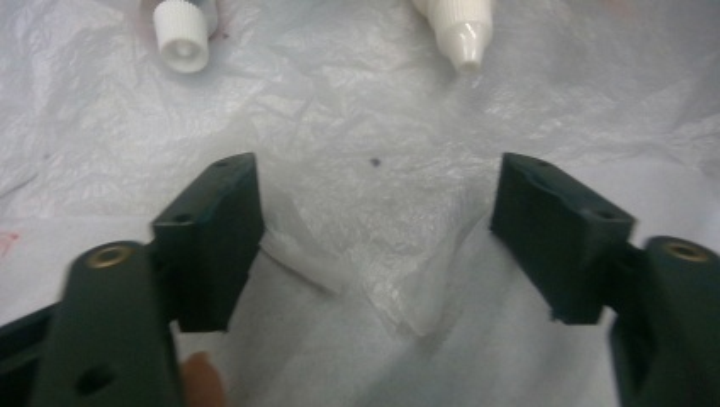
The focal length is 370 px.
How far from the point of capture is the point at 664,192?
0.11 meters

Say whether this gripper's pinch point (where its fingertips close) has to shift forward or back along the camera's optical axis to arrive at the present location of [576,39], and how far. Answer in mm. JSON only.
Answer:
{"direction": "forward", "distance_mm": 22}

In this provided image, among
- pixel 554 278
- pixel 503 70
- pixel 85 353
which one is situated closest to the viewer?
pixel 85 353

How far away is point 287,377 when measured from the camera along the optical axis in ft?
0.28

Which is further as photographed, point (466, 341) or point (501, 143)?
point (501, 143)

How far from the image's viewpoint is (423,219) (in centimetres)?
10.2

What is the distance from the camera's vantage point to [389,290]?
0.309ft

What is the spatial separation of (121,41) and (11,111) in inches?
1.51

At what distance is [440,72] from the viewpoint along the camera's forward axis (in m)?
0.12

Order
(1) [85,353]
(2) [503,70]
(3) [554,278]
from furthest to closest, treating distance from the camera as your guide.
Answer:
(2) [503,70], (3) [554,278], (1) [85,353]

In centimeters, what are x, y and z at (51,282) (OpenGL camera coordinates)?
(-7.9, -2.0, -9.3)

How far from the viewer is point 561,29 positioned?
13.1cm

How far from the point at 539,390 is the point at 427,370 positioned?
2.7 centimetres

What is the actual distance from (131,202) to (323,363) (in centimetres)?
6.8

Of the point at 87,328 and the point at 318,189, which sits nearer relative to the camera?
the point at 87,328

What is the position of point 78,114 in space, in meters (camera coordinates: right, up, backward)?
(-0.086, 0.027, -0.112)

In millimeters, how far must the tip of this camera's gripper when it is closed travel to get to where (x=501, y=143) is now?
41

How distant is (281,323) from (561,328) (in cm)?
7.0

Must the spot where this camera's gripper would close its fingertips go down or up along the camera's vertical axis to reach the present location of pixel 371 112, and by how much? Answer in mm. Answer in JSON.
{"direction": "up", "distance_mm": 24}

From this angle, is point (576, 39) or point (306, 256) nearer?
point (306, 256)

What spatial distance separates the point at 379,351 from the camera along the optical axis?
0.291 feet

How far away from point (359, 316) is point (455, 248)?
3.1cm

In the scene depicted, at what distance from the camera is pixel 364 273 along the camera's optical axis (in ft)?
0.31

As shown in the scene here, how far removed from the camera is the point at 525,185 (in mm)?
80

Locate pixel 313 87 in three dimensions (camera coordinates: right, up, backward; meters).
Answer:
(-0.015, 0.037, -0.118)

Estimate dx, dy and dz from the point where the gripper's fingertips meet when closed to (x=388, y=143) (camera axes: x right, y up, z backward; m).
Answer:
(0.004, 0.014, -0.003)

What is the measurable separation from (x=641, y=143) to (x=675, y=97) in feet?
0.08
